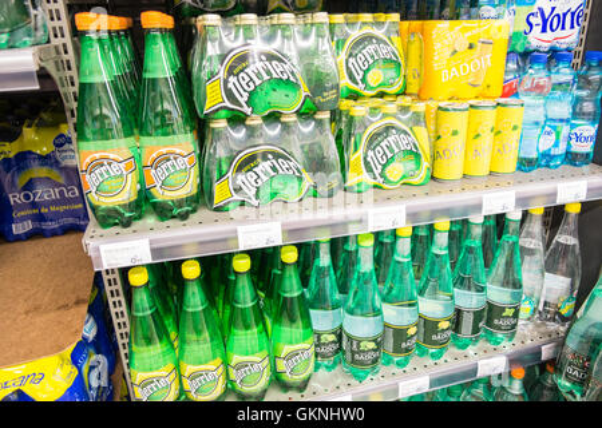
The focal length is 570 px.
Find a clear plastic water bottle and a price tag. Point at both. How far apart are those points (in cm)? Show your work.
Clear plastic water bottle: pixel (562, 270), depth: about 131.6 cm
Price tag: pixel (125, 253), depth: about 87.6 cm
Difference in the image plane: about 87.3 cm
Depth difference = 131.6 - 87.6 = 44.0 cm
Distance = sqrt(difference in the image plane^2 + depth difference^2) = sqrt(87.3^2 + 44.0^2) = 97.8 cm
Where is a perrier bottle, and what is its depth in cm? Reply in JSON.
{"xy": [105, 135], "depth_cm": 89.8}
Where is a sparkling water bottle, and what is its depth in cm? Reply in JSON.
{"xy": [505, 285], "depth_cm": 120.9}
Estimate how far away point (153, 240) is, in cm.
88.6
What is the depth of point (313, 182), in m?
0.998
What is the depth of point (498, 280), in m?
1.216
